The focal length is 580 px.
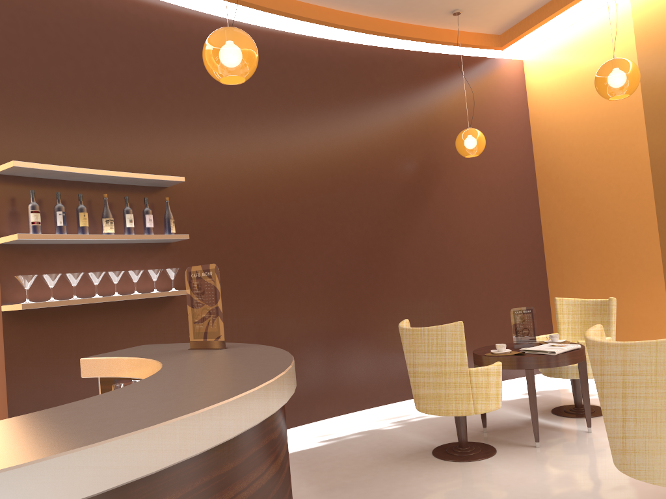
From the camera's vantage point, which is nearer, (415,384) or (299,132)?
(415,384)

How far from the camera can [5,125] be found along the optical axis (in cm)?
372

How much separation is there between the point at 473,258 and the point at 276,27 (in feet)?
10.5

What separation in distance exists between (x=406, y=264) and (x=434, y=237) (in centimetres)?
48

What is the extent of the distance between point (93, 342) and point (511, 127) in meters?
5.09

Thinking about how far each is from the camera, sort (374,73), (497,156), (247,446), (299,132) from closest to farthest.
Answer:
(247,446) → (299,132) → (374,73) → (497,156)

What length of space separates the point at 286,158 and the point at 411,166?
1478 mm

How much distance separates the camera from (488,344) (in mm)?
6363

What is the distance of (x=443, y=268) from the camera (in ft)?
20.4

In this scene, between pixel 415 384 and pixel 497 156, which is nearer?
pixel 415 384

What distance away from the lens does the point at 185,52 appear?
191 inches

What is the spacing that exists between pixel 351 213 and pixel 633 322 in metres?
2.99

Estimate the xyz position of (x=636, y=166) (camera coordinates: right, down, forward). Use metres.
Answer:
(2.92, -0.80, 5.54)

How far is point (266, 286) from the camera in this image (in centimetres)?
514

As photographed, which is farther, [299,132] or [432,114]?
[432,114]

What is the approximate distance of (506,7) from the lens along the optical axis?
19.4ft

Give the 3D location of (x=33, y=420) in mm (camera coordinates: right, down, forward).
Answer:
(-748, 426, 1440)

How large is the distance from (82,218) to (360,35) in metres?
3.49

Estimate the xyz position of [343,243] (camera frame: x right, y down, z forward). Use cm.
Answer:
(10, -6, 566)

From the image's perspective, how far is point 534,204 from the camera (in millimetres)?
6775

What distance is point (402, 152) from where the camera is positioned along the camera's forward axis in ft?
20.1

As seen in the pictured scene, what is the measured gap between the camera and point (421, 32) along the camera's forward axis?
20.2ft

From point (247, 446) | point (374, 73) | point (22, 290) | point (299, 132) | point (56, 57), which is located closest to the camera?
point (247, 446)
